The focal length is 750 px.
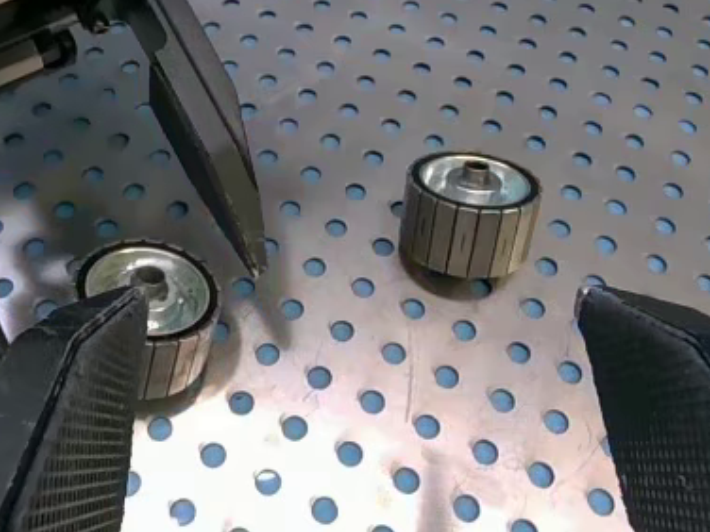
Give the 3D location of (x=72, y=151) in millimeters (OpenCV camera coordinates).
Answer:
(-91, -37, 231)

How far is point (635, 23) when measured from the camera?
29.1cm

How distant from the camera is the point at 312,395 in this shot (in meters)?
0.20

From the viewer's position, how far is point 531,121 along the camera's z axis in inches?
10.16

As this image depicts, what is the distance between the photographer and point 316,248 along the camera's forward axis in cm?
22.3

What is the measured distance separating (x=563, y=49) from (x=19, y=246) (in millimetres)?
202

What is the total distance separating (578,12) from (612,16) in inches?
0.52

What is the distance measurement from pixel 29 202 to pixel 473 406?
144mm

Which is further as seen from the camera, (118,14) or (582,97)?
(582,97)

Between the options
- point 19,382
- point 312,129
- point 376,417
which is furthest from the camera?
point 312,129

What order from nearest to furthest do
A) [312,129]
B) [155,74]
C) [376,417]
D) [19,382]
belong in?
[19,382] → [155,74] → [376,417] → [312,129]

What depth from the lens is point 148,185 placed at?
227mm

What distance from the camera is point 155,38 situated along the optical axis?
16.2 cm

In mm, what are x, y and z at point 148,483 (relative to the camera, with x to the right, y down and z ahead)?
(-51, 53, 180)

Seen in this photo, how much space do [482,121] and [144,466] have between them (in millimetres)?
156

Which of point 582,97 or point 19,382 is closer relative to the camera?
point 19,382

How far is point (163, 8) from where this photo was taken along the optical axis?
0.16m

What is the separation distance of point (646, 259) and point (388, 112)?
9.4 cm

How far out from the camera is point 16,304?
200 millimetres

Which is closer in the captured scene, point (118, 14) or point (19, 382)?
point (19, 382)

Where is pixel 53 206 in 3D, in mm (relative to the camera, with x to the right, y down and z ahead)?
(-93, -18, 219)

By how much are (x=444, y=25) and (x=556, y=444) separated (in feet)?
0.52

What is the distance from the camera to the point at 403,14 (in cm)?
27.9
